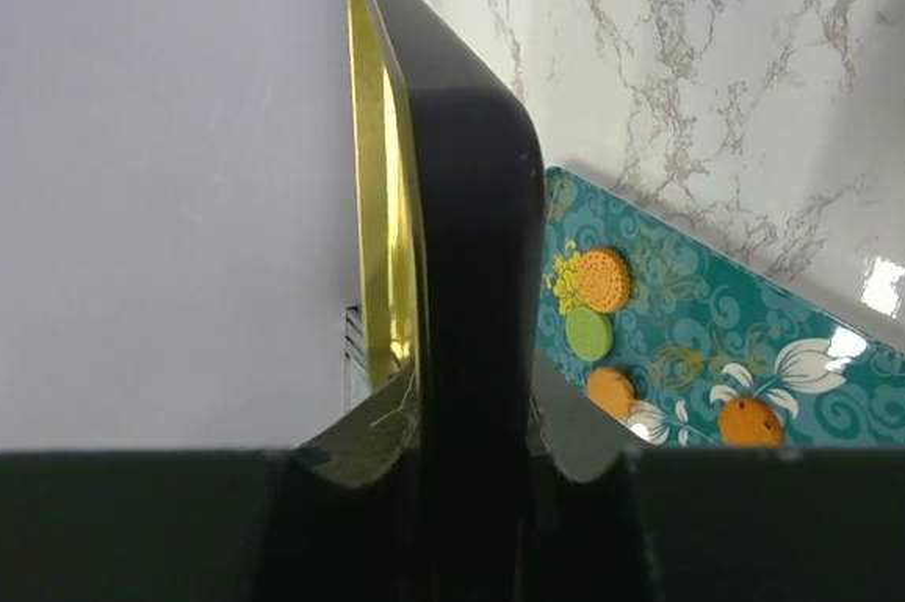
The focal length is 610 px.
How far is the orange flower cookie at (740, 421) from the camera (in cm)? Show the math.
Real size ~ 3.7 cm
Edges: (719, 421), (778, 421)
Size in pixels = 778 - 719 = 59 px
Depth = focal length * real size / size in pixels = 610 * 3.7 / 59 = 38.3 cm
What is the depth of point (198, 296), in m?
0.758
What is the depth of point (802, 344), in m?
0.345
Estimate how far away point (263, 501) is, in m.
0.032
